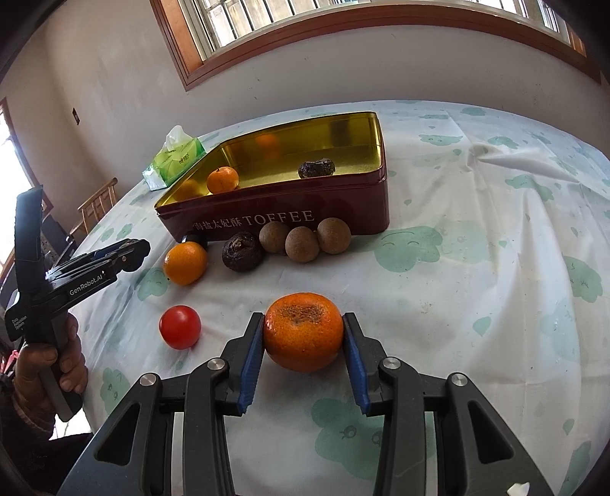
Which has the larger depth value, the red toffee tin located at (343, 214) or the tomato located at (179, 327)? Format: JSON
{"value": "red toffee tin"}
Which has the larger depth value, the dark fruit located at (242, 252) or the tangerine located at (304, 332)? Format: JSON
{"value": "dark fruit"}
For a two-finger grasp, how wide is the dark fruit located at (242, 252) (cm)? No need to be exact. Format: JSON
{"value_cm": 3}
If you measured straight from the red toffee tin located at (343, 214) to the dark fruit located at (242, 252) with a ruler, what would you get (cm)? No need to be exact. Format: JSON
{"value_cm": 8}
